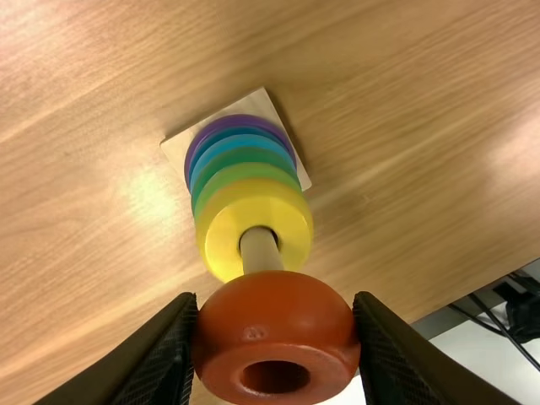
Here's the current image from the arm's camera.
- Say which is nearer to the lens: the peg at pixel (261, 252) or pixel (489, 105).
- The peg at pixel (261, 252).
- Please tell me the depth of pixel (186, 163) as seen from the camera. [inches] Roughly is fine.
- Roughly 9 in.
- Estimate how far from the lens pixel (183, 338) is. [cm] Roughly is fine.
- Roughly 7 cm.
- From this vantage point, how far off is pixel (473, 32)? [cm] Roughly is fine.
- Roughly 25 cm.
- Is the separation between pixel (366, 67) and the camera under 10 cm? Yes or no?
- No.
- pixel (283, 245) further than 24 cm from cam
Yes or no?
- No.
